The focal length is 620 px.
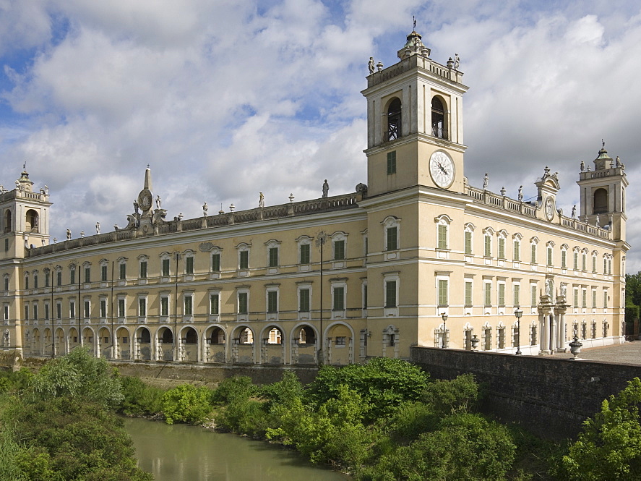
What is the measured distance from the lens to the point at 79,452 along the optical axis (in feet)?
68.5

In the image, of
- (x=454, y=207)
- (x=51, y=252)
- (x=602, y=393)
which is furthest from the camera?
(x=51, y=252)

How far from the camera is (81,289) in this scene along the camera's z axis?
168ft

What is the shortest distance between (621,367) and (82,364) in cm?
2545

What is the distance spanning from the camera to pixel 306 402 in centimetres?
3025

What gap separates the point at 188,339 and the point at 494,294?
21762 mm

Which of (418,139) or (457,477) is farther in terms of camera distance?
(418,139)

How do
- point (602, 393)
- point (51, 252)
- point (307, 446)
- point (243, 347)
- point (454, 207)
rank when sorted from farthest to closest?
point (51, 252) > point (243, 347) > point (454, 207) > point (307, 446) > point (602, 393)

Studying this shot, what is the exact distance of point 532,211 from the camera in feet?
131

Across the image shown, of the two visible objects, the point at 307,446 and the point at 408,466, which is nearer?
the point at 408,466

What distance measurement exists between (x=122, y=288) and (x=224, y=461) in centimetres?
2309

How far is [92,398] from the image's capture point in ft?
98.0

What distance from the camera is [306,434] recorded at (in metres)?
26.7

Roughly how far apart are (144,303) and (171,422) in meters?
12.5

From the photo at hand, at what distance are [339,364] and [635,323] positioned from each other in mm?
42018

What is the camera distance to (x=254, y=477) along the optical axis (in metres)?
25.6

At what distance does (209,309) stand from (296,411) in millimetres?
14564

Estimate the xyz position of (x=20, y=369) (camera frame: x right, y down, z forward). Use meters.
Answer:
(-24.19, 10.44, 50.33)

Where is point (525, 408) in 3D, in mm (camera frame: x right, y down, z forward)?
(7338, 5994, 22293)

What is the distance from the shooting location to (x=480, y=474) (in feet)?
63.9

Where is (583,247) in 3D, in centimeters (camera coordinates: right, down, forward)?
(1961, 54, 4649)

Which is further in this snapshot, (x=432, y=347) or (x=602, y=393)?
(x=432, y=347)

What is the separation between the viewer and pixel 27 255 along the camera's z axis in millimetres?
58673
